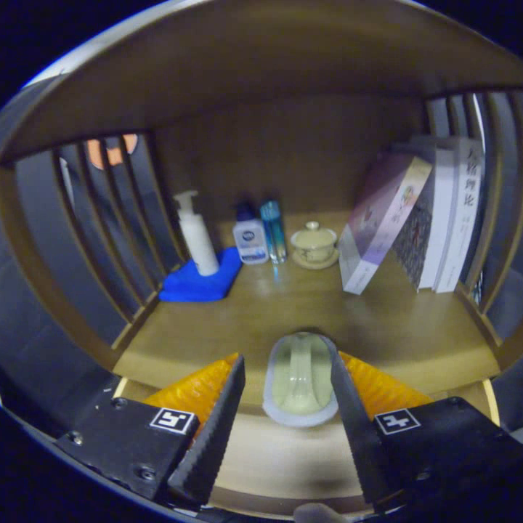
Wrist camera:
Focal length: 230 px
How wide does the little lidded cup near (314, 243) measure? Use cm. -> The breadth of the little lidded cup near (314, 243) is about 8 centimeters.
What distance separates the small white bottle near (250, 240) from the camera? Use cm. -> Looking through the camera, the small white bottle near (250, 240) is about 44 centimeters away.
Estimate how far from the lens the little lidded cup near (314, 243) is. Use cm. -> The z-distance from the camera to the little lidded cup near (314, 243) is 39 centimeters.
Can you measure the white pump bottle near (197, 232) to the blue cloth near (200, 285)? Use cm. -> Straight-line distance, the white pump bottle near (197, 232) to the blue cloth near (200, 285): 11 centimeters.
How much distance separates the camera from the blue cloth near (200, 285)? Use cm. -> The camera sees the blue cloth near (200, 285) at a depth of 39 centimeters.
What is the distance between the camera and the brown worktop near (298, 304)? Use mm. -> Seen from the camera, the brown worktop near (298, 304) lies at a depth of 350 millimeters.
